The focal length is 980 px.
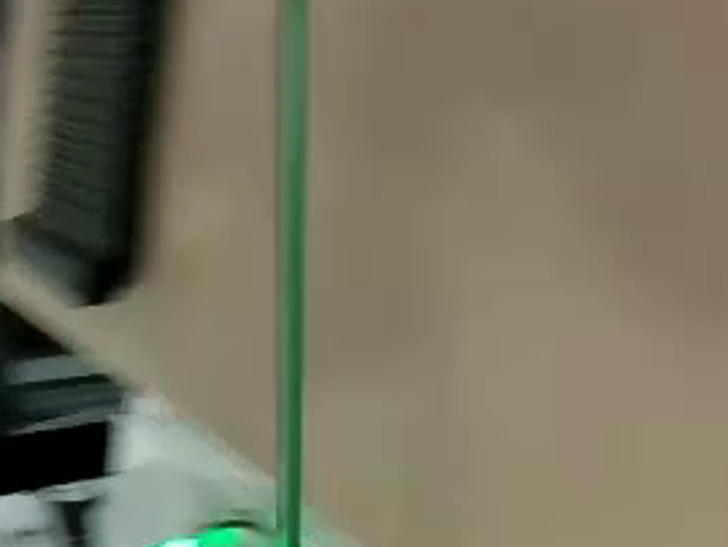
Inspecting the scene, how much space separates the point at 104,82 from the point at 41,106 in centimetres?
12.7

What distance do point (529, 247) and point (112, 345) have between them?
41.4 cm

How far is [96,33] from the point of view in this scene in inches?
27.22

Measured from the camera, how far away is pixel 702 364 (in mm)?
353

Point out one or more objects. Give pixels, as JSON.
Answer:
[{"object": "PCB", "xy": [285, 264]}]

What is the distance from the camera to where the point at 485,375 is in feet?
1.447

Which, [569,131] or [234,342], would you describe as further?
[234,342]

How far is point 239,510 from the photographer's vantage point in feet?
2.860

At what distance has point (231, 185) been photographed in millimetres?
597

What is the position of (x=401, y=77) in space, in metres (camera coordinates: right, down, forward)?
(0.020, -0.097, 0.478)

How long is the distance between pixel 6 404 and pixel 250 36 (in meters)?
1.800

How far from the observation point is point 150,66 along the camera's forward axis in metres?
0.657

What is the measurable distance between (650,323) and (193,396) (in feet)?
1.166

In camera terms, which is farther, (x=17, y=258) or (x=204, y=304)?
(x=17, y=258)

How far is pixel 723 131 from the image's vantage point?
0.343 m

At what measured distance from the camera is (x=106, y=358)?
73.4cm

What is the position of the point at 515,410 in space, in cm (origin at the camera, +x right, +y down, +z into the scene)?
(6.8, 6.0, 42.7)

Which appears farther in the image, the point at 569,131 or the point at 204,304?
the point at 204,304
